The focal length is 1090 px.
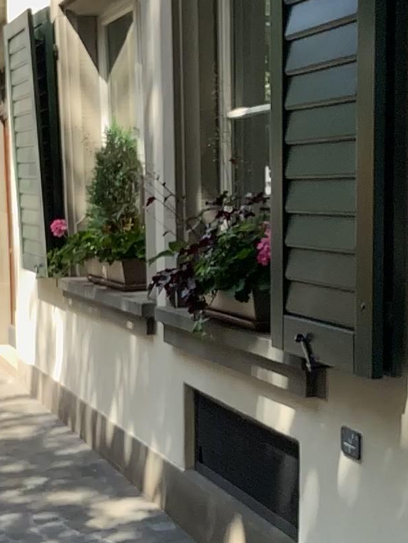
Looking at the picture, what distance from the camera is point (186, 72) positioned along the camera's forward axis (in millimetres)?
4364

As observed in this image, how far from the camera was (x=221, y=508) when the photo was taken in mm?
4085

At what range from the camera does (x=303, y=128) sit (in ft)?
9.51

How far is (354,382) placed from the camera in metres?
2.88

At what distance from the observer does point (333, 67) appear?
2.81 metres

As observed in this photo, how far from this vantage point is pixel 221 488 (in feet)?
13.4

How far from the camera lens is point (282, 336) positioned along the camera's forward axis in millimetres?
3285

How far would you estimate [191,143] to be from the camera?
4.41 metres

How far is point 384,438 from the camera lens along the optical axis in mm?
2786

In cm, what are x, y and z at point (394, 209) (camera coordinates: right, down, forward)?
(47, -15, 267)
